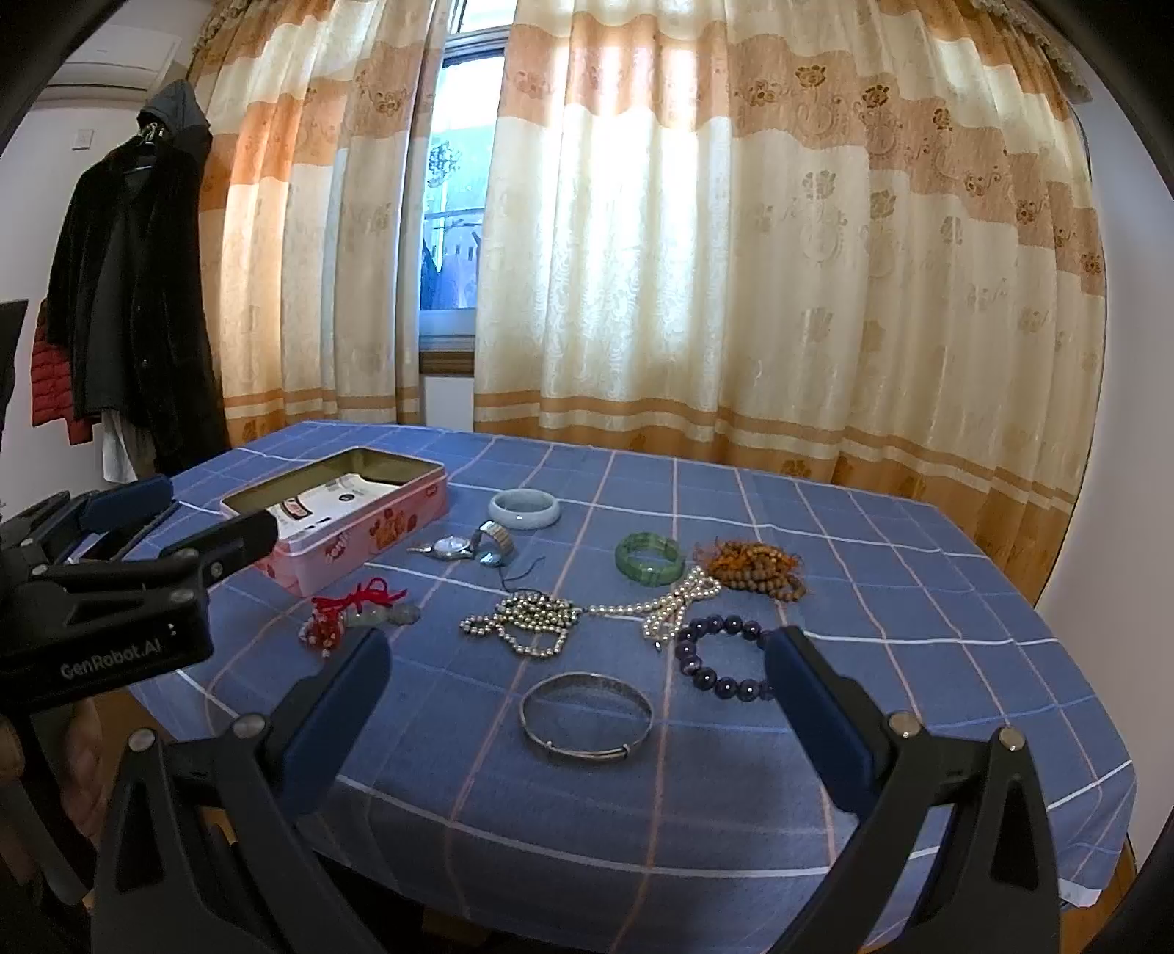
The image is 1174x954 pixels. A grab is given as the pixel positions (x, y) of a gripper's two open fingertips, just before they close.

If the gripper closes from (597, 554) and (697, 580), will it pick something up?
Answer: No

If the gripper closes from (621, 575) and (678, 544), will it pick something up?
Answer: Yes

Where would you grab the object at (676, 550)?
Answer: [[605, 552], [695, 566]]

